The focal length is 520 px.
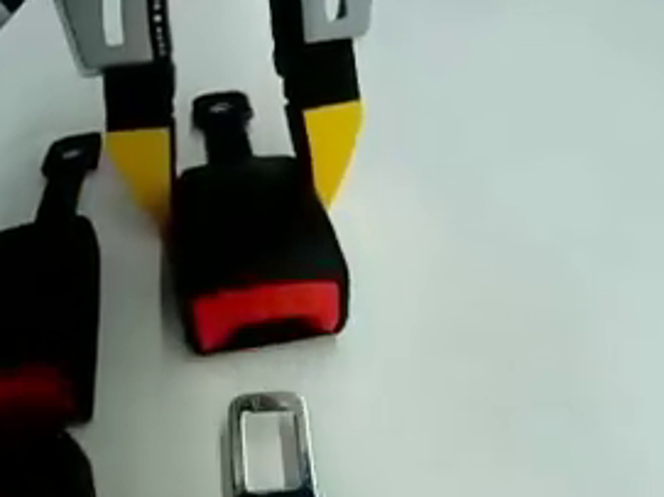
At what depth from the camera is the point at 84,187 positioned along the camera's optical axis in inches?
8.58

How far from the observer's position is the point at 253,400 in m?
0.15

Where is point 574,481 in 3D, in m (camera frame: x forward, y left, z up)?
(0.145, -0.083, -0.071)

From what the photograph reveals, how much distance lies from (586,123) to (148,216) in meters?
0.27

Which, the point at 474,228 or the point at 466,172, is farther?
the point at 466,172

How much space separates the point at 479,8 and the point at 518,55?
0.10 metres

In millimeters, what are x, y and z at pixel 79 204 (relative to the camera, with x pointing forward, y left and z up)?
(210, 109, 24)

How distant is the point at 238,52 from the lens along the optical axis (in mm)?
315

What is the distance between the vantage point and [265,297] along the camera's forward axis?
152 mm

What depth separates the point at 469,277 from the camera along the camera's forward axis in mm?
199

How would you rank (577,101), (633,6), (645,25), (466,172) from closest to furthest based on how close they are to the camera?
(466,172), (577,101), (645,25), (633,6)

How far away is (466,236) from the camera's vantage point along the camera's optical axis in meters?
0.21

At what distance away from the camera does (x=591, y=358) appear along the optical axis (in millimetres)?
180

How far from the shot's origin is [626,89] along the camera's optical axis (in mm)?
366

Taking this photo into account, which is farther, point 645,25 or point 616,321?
point 645,25

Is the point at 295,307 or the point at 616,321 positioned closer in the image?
the point at 295,307

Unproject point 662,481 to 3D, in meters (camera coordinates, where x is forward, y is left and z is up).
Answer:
(0.147, -0.124, -0.074)

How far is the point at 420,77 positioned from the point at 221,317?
22.3 centimetres

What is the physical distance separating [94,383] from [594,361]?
0.586 ft

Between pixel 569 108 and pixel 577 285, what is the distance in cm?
16.5

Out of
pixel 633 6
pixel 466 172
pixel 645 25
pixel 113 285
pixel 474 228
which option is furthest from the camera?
pixel 633 6

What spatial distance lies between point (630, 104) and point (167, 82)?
344mm

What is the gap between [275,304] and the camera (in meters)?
0.15
